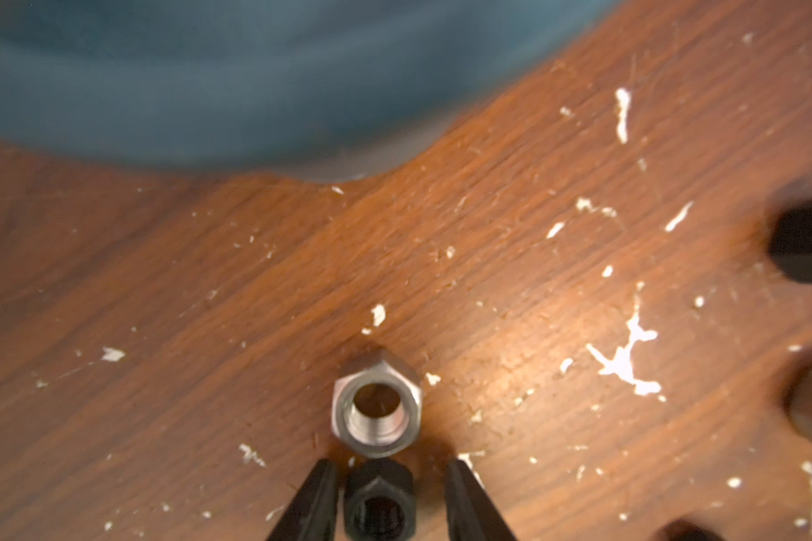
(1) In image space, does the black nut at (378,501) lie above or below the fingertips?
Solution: below
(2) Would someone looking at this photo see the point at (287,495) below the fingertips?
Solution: yes
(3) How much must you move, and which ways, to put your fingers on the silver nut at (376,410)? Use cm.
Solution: 0.4 centimetres to the left; 1.7 centimetres up; 0.5 centimetres forward
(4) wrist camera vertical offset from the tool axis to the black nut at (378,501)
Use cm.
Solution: 0.7 centimetres down
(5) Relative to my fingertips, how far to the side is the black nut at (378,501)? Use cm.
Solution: 0.3 centimetres to the left
